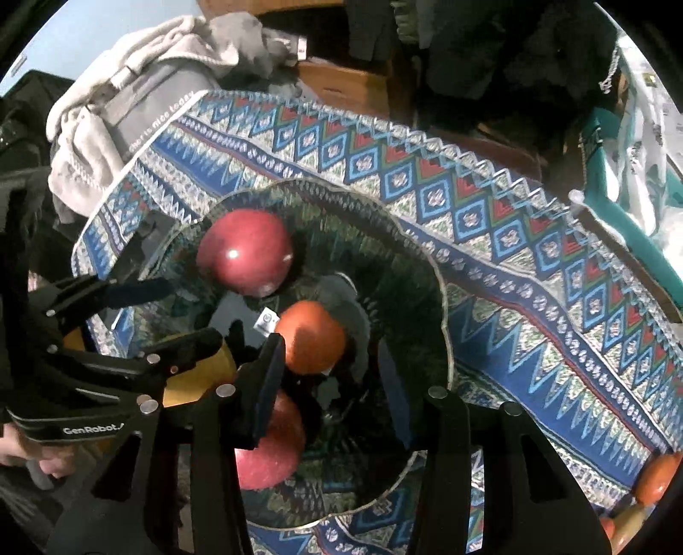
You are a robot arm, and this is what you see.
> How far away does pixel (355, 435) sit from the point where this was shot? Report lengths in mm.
151mm
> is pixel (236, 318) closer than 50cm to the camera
yes
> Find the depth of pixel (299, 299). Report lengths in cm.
20.7cm
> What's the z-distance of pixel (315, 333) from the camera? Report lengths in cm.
16.1cm
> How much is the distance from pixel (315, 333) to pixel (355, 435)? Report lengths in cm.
7.5cm
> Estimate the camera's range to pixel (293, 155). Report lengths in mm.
256mm
